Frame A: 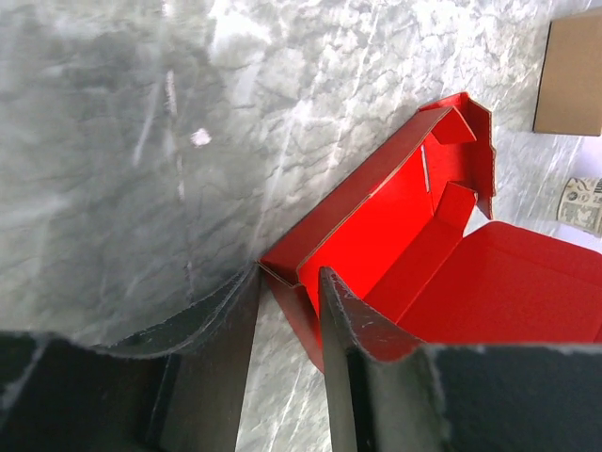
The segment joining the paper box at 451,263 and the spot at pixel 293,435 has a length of 14 cm.
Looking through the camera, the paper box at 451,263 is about 22 cm away.
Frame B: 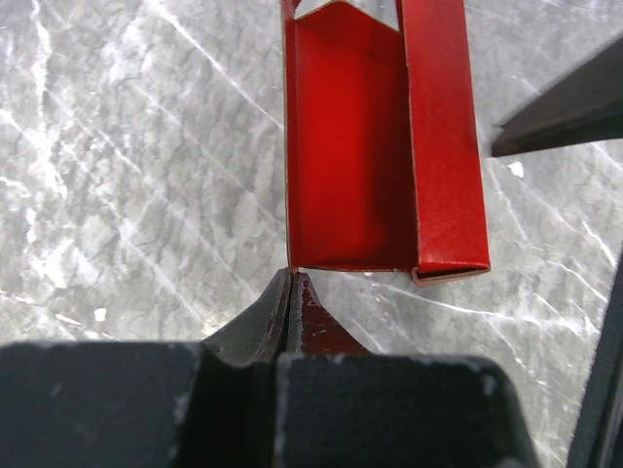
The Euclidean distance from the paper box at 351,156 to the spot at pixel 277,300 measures 10 cm.
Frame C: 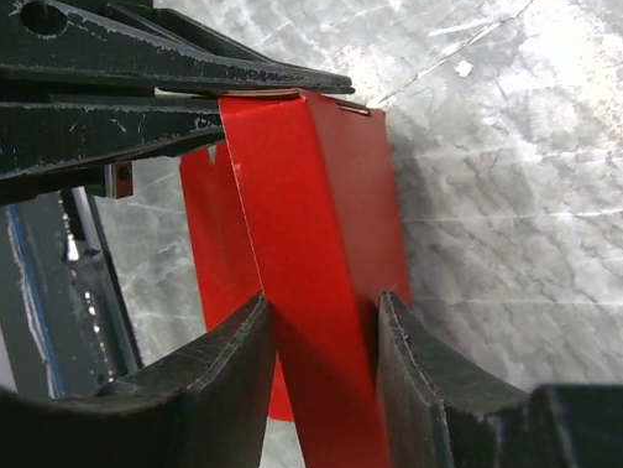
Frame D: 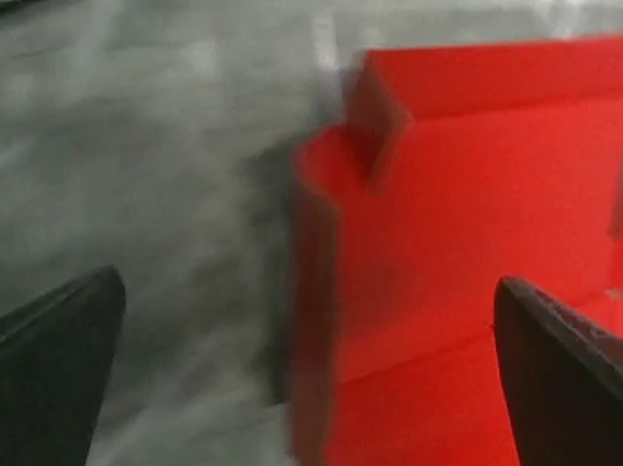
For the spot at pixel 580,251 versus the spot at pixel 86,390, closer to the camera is the spot at pixel 86,390.
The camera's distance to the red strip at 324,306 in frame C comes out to 13 cm.
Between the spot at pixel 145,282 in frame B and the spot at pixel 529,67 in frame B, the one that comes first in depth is the spot at pixel 145,282 in frame B.
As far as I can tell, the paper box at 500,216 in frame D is 22 cm from the camera.
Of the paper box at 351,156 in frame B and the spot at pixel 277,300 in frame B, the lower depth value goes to the spot at pixel 277,300 in frame B.
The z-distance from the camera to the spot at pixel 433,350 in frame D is 22 cm.
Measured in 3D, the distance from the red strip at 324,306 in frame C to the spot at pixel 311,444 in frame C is 4 cm.
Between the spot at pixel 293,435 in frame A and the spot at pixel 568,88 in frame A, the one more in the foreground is the spot at pixel 293,435 in frame A.
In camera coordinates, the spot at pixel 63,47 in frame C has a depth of 12 cm.
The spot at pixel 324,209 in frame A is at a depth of 16 cm.
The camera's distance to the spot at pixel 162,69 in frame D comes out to 18 cm.
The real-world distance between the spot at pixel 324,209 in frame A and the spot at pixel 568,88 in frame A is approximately 28 cm.
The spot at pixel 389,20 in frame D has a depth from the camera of 21 cm.
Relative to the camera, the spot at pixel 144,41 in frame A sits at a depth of 10 cm.
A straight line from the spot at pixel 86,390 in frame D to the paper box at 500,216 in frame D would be 14 cm long.
